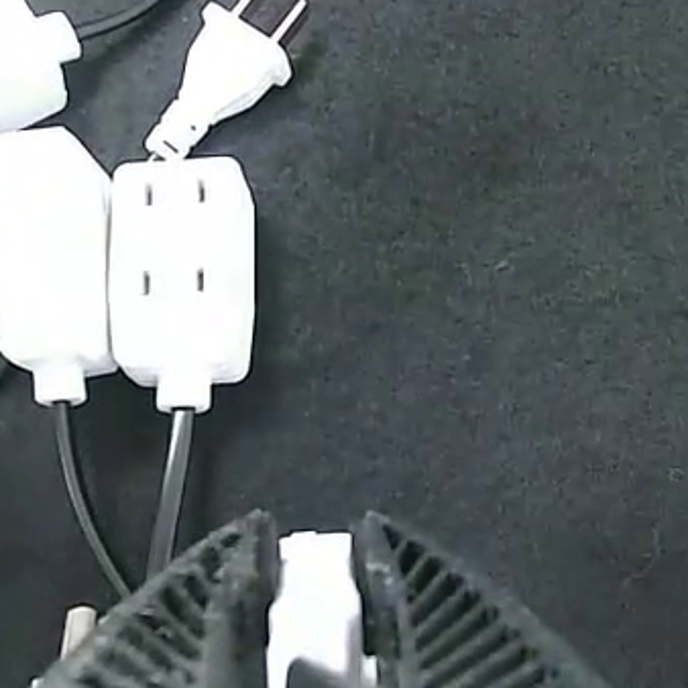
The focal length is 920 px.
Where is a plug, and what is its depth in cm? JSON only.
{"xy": [314, 619], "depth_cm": 11.8}
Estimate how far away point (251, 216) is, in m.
0.210
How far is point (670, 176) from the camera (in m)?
0.224
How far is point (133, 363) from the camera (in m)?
0.198
